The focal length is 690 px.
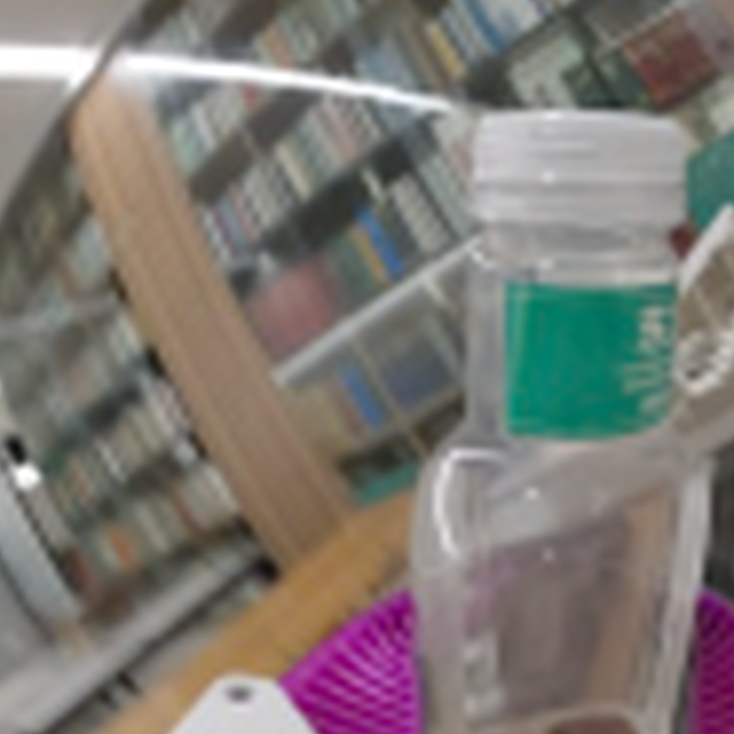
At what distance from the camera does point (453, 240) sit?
253.6 cm

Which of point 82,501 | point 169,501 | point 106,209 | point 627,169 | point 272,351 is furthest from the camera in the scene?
point 82,501

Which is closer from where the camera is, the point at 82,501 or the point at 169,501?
the point at 169,501

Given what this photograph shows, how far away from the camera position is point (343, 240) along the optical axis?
9.159 ft

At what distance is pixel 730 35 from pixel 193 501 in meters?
3.365

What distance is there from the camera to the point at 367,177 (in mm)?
2676

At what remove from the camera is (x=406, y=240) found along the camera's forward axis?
263.9 cm

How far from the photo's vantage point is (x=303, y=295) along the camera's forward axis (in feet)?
9.719

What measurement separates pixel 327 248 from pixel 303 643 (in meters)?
1.868

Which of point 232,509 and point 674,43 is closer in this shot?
point 674,43

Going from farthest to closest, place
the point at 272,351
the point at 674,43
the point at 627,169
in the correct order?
the point at 272,351 > the point at 674,43 > the point at 627,169

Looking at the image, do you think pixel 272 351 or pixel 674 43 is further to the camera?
pixel 272 351

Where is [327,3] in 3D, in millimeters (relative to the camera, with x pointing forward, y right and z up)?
(2552, -239, 1452)

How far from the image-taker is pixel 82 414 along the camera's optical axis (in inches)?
161.10

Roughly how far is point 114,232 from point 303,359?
1.321 meters

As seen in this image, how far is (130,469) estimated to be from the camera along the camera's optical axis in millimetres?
3961

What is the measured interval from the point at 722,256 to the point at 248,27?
2618 mm

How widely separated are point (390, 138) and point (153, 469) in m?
2.334

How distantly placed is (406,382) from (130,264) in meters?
1.646

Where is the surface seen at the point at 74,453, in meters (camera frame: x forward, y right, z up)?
(4.289, -1.997, -0.585)

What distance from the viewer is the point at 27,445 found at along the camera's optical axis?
15.388ft

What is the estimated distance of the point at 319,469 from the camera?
3142 mm

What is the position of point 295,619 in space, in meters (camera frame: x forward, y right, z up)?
(1.468, -0.183, -0.555)
